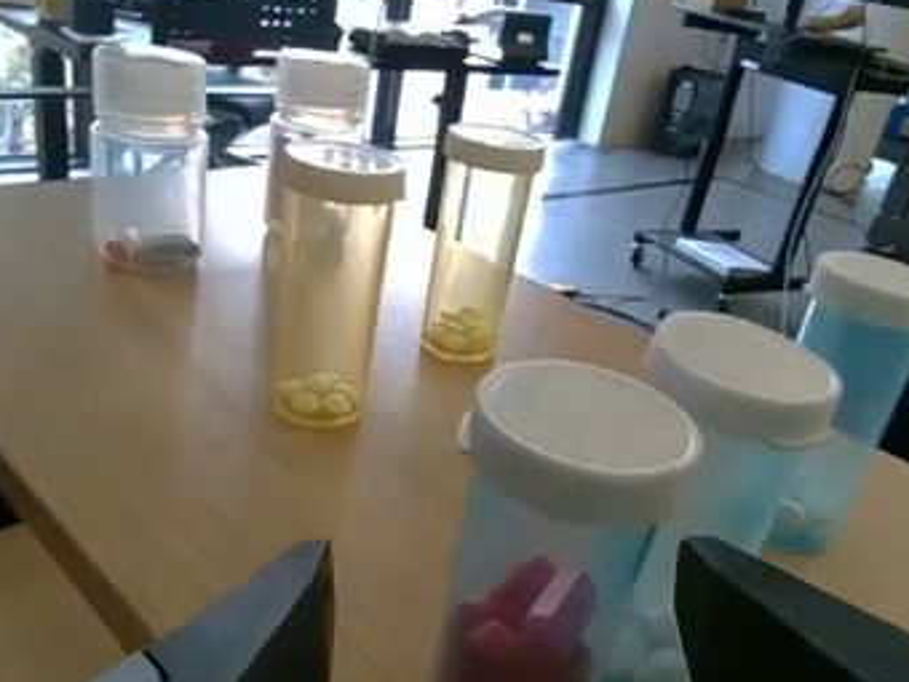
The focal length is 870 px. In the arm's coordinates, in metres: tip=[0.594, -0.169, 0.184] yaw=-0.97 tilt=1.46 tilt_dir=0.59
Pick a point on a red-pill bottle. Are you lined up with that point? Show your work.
Red-pill bottle: pixel (541, 597)
Where the gripper would land if lowered vertically: (520, 568)
Gap right in the picture ≈ 0.001 m
Gap up in the picture ≈ -0.011 m
Picture right, in the arm's axes = (cos(yaw), sin(yaw)) = (cos(-0.97), sin(-0.97)) = (0.565, -0.825)
Picture up, in the arm's axes = (-sin(yaw), cos(yaw)) = (0.825, 0.565)
Move = gap right × picture right + gap up × picture up = 0.001 × (0.565, -0.825) + (-0.011) × (0.825, 0.565) = (-0.009, -0.007) m
New position = tip + move = (0.594, -0.169) + (-0.009, -0.007) = (0.585, -0.176) m
Distance to move = √((-0.009)² + (-0.007)²) = 0.011 m
Lined up (within 0.02 m)? 0.011 < 0.02, so yes
